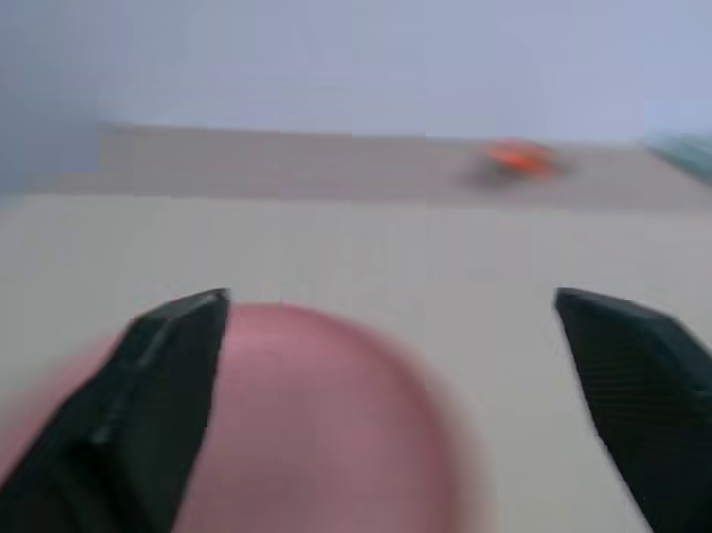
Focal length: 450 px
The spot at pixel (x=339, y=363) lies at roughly 258 mm from the camera.
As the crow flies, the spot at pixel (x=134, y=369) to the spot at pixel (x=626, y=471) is 82 mm.
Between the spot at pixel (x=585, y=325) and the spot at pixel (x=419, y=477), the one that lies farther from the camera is the spot at pixel (x=419, y=477).
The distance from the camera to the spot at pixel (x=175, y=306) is 84 mm.
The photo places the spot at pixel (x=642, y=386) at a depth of 72 mm.
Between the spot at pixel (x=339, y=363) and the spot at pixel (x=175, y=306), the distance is 182 mm.
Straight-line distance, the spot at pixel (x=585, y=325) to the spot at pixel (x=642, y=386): 18 mm.
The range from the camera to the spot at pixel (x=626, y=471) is 77 mm.
